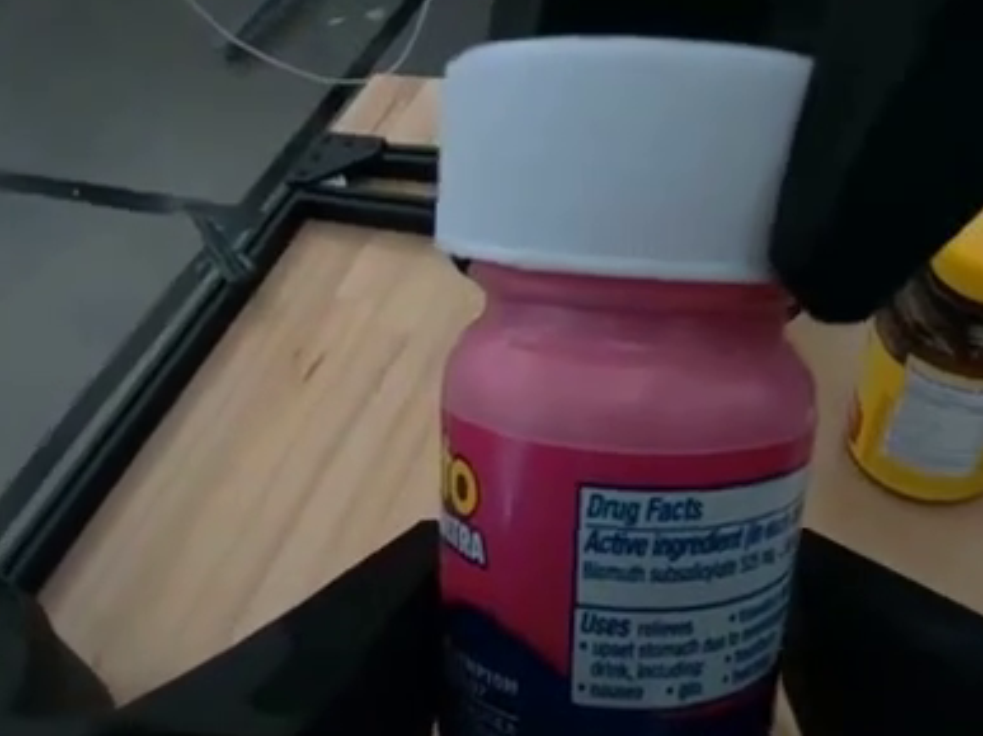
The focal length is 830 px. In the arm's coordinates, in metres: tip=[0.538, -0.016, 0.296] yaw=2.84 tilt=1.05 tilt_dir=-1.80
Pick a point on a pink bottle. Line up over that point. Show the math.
Pink bottle: at (626, 387)
Going straight down, the gripper lands at: (619, 567)
Error right in the picture ≈ 0.004 m
Error up in the picture ≈ -0.008 m, after correcting for the viewing angle (in raw pixels, the point is above the landing spot)
Picture right, in the arm's axes = (cos(yaw), sin(yaw)) = (cos(2.84), sin(2.84)) = (-0.955, 0.297)
Picture up, in the arm's axes = (-sin(yaw), cos(yaw)) = (-0.297, -0.955)
Move = error right · picture right + error up · picture up = 0.004 · (-0.955, 0.297) + (-0.008) · (-0.297, -0.955) = (-0.001, 0.009) m
Goal = tip + move = (0.538, -0.016) + (-0.001, 0.009) = (0.537, -0.007) m
Length of the move = √((-0.001)² + 0.009²) = 0.009 m
Lined up before the move (within 0.02 m)? 0.009 < 0.02, so yes
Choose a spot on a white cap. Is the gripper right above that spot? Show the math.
White cap: at (615, 138)
Going straight down, the gripper lands at: (619, 567)
Error right in the picture ≈ 0.004 m
Error up in the picture ≈ 0.003 m
Picture right, in the arm's axes = (cos(yaw), sin(yaw)) = (cos(2.84), sin(2.84)) = (-0.955, 0.297)
Picture up, in the arm's axes = (-sin(yaw), cos(yaw)) = (-0.297, -0.955)
Move = error right · picture right + error up · picture up = 0.004 · (-0.955, 0.297) + 0.003 · (-0.297, -0.955) = (-0.005, -0.002) m
Goal = tip + move = (0.538, -0.016) + (-0.005, -0.002) = (0.533, -0.018) m
Length of the move = √((-0.005)² + (-0.002)²) = 0.005 m
Lined up (within 0.02 m)? 0.005 < 0.02, so yes
